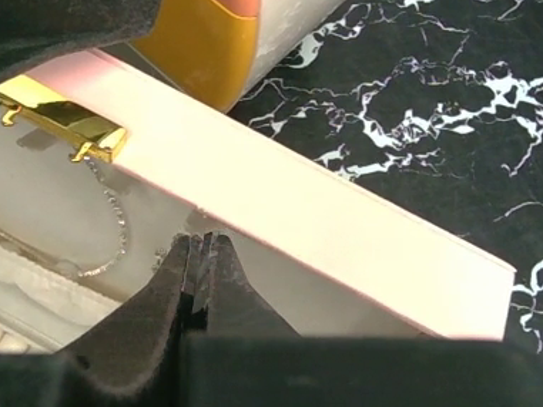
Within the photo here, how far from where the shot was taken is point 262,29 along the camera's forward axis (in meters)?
0.252

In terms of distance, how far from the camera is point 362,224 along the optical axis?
14.9 centimetres

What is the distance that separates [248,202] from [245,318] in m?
0.057

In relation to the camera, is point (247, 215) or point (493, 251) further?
point (493, 251)

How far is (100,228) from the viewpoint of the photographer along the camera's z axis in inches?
8.24

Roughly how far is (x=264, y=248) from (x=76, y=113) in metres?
0.054

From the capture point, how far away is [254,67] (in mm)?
278

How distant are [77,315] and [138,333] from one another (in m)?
0.195

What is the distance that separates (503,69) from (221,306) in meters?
0.448

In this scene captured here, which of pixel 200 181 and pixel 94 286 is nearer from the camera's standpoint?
pixel 200 181

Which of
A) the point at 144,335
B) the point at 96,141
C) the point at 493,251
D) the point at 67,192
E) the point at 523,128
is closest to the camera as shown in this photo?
the point at 144,335

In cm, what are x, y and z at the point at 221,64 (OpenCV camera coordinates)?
(-2.3, -6.2, 27.3)

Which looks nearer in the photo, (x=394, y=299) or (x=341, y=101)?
(x=394, y=299)

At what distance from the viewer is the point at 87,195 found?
194 mm

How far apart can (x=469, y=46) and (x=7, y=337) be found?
0.389 metres

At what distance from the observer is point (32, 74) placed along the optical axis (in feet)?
0.460

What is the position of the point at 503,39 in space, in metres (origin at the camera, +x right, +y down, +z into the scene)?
(0.183, -0.131, 0.494)

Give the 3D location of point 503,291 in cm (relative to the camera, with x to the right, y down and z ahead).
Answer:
(5.6, 2.1, 15.3)

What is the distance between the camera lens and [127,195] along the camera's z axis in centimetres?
18.0

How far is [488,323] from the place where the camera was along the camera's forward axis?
14.8cm

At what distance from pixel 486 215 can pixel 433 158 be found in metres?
0.053

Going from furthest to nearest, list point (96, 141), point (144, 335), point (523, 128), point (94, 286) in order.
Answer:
point (523, 128), point (94, 286), point (96, 141), point (144, 335)

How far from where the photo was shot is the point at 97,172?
0.178 metres
